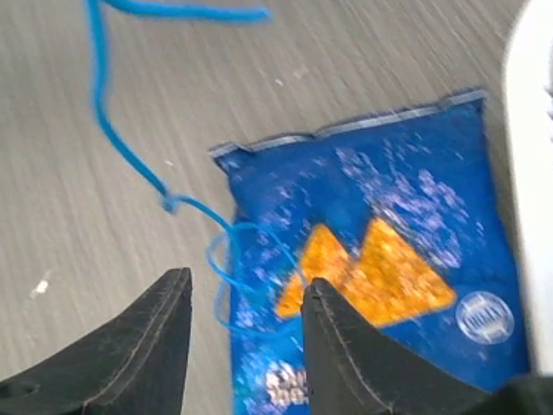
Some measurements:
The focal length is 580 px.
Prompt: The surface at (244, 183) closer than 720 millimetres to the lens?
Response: Yes.

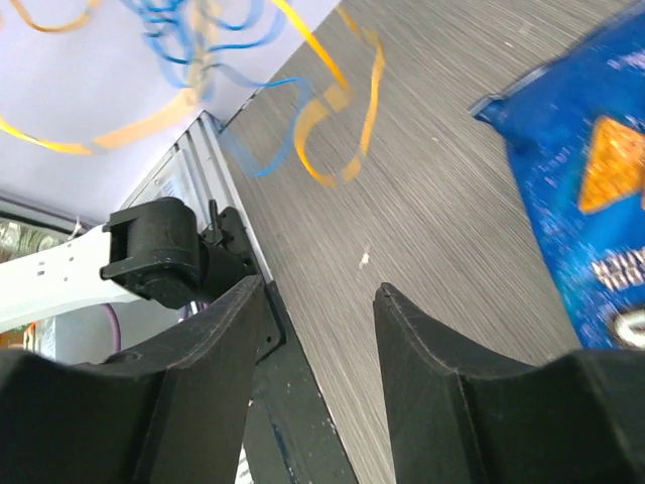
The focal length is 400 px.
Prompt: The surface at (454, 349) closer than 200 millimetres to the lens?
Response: Yes.

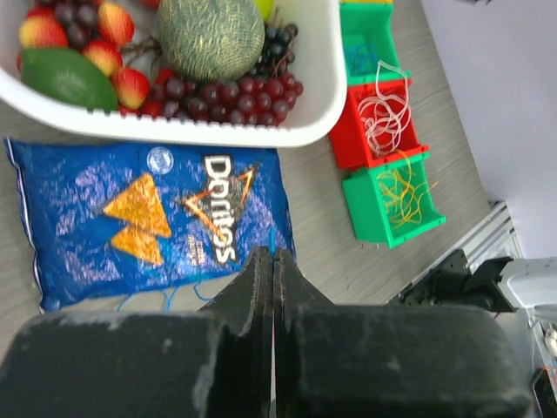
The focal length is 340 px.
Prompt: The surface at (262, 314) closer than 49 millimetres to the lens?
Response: No.

